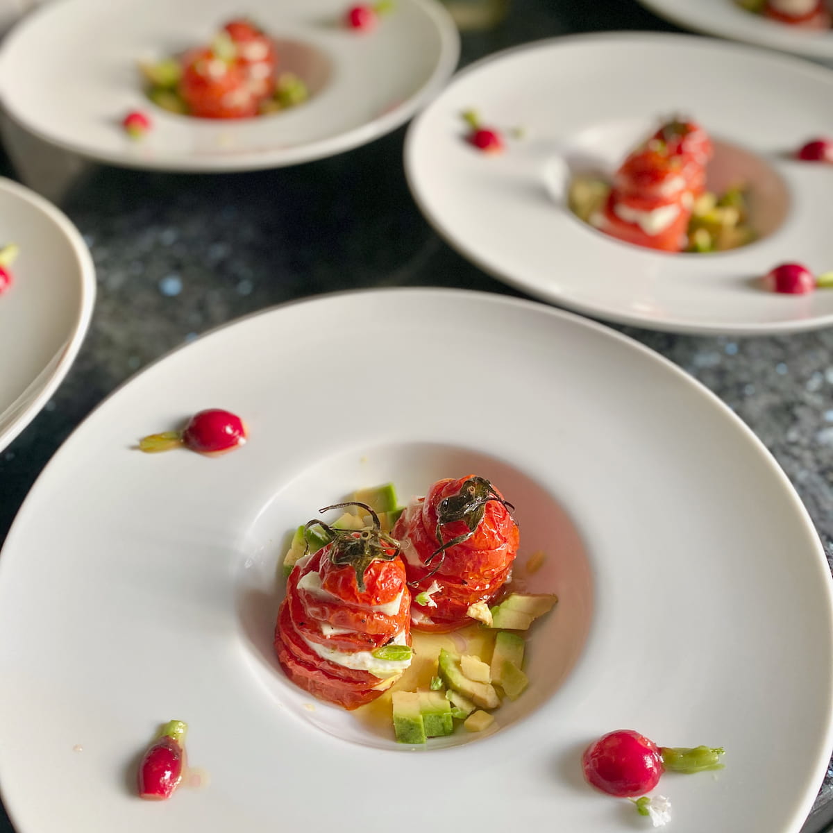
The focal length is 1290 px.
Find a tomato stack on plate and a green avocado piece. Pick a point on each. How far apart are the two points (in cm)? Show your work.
Tomato stack on plate: at (345, 625), depth ~ 41.1 cm
Green avocado piece: at (464, 683), depth ~ 43.5 cm
Difference in the image plane ~ 4.5 cm
Depth difference = 43.5 - 41.1 = 2.4 cm
Straight-line distance = sqrt(difference in the image plane**2 + depth difference**2) = sqrt(4.5**2 + 2.4**2) = 5.1 cm
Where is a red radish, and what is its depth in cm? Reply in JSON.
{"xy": [640, 762], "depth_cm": 38.0}
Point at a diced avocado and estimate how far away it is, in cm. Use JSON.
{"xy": [521, 611], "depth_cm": 45.4}
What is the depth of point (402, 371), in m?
0.50
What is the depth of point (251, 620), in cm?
43.6
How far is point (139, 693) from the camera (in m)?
0.40
